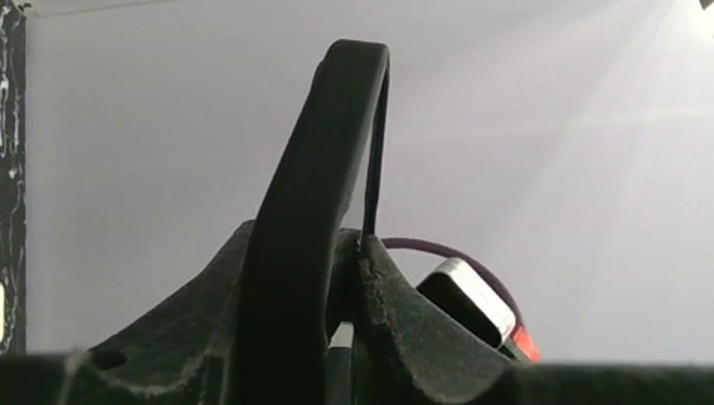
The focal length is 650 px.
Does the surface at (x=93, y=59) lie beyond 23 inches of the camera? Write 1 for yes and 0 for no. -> 1
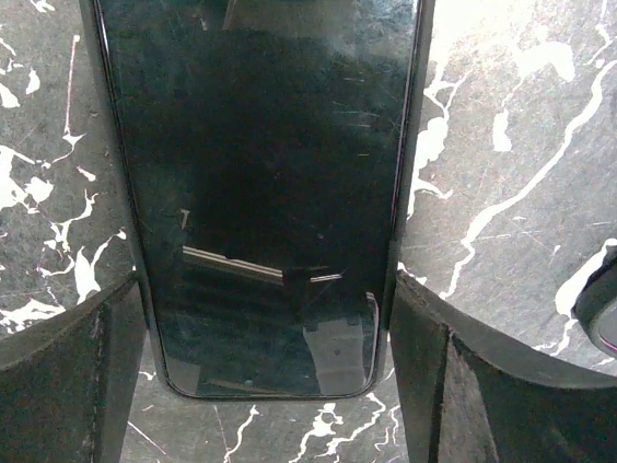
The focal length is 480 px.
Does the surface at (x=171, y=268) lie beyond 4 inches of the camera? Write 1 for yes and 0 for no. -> 1
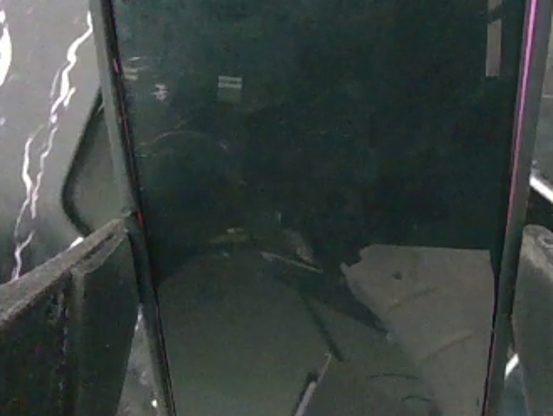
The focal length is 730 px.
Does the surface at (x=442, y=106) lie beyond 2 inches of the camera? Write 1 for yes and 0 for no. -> 1
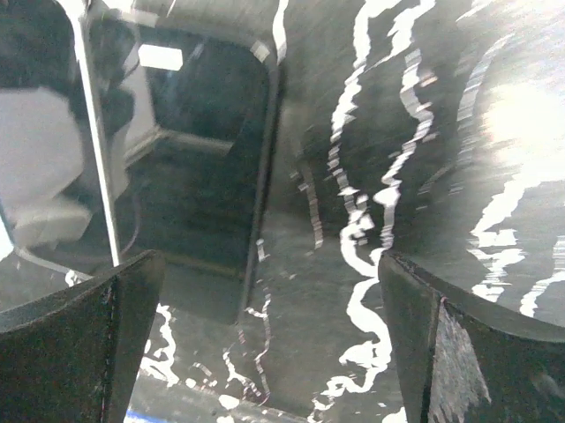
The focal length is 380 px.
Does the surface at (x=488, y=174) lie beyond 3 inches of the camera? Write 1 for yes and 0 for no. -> 1
